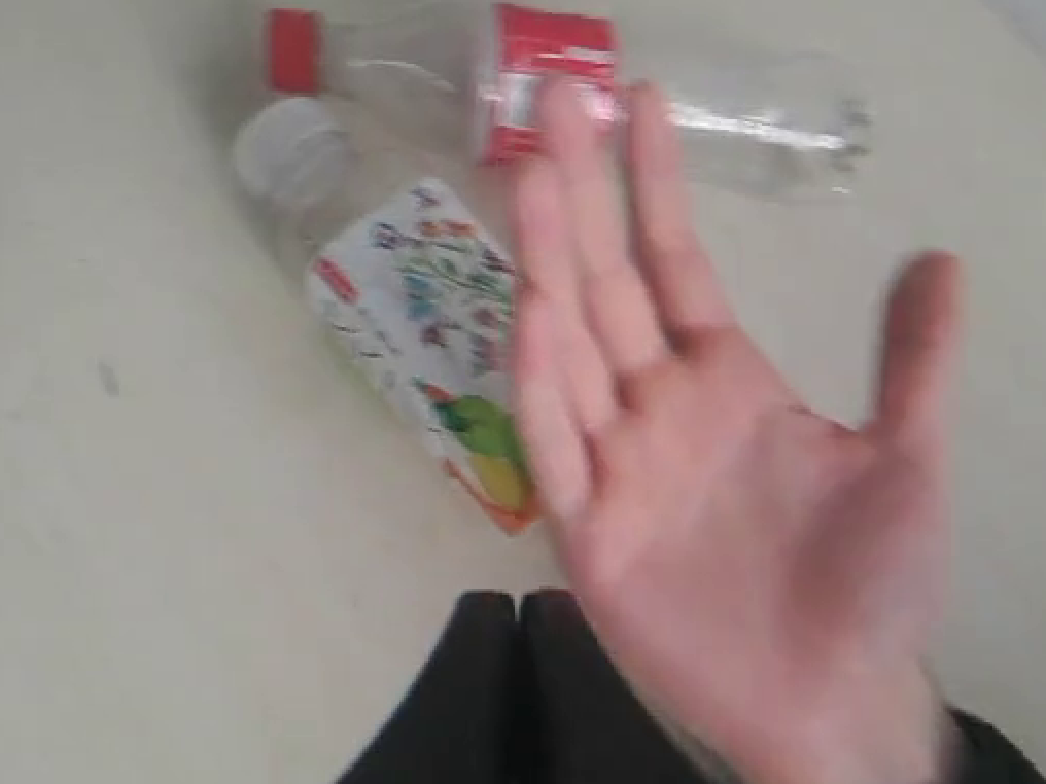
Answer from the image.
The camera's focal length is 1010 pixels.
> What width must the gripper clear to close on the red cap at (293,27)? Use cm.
About 1.9 cm
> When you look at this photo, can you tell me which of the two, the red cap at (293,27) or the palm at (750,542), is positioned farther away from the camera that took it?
The red cap
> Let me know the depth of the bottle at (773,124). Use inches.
About 16.5 in
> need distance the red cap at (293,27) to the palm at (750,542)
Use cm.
About 25.3 cm
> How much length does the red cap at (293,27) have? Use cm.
About 3.1 cm
